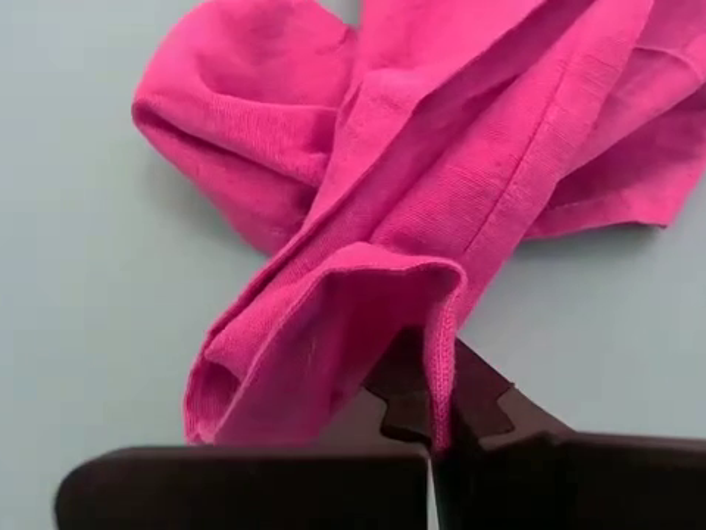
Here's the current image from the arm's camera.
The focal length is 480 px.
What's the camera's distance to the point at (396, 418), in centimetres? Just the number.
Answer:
6.4
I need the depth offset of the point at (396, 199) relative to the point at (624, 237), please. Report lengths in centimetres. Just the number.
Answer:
-4.7
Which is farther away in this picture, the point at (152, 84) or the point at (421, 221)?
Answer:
point at (152, 84)
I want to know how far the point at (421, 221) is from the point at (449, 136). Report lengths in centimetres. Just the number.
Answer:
2.5
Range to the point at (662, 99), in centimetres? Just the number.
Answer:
13.7
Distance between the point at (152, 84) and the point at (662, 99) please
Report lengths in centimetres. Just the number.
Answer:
15.4
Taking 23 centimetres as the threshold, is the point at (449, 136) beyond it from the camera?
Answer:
no
